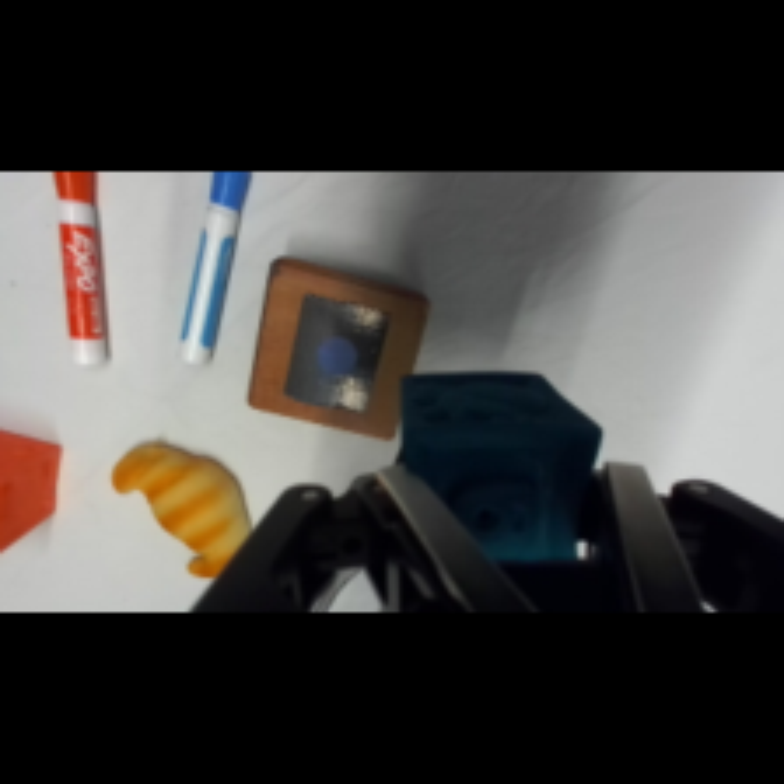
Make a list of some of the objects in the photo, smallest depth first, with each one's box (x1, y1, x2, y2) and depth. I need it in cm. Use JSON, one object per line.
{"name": "brown wooden square box", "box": [248, 259, 430, 438], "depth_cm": 22.9}
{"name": "blue marker", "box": [182, 172, 252, 364], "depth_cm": 23.9}
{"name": "red marker", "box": [56, 172, 108, 368], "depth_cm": 24.0}
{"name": "red block", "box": [0, 430, 63, 553], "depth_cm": 27.1}
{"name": "toy croissant", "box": [112, 444, 252, 578], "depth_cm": 28.3}

